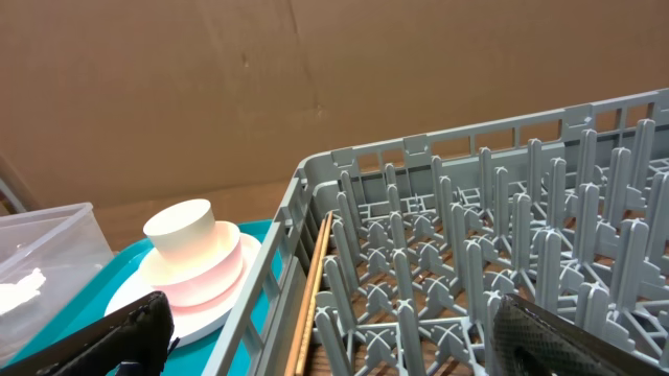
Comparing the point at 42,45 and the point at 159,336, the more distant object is the point at 42,45.
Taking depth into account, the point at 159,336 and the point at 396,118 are 54 cm apart.
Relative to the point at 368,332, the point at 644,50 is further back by 19 cm.
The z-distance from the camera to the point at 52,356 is 6 cm.
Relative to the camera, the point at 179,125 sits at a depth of 66 cm.
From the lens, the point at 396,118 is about 58 cm away.
